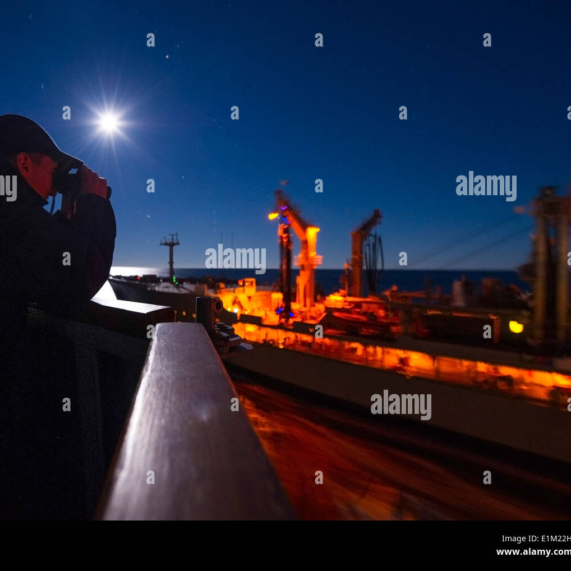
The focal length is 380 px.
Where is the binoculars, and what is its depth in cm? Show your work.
Pixel: (72, 182)
Endpoints: (53, 177), (111, 193)
Apparent size = sqrt((111 - 53)^2 + (193 - 177)^2) = 60 px
True size ≈ 16.9 cm
Distance = focal length * true size / apparent size = 380 * 16.9 / 60 = 107.0 cm
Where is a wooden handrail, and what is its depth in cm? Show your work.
Pixel: (189, 442)
Endpoints: (162, 323), (206, 519)
Apparent size = sqrt((206 - 162)^2 + (519 - 323)^2) = 201 px
True size ≈ 26.3 cm
Distance = focal length * true size / apparent size = 380 * 26.3 / 201 = 49.7 cm
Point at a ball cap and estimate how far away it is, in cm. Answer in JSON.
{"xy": [26, 140], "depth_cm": 97.1}
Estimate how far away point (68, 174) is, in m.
1.07
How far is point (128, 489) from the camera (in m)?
0.45
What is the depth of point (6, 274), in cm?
81.5
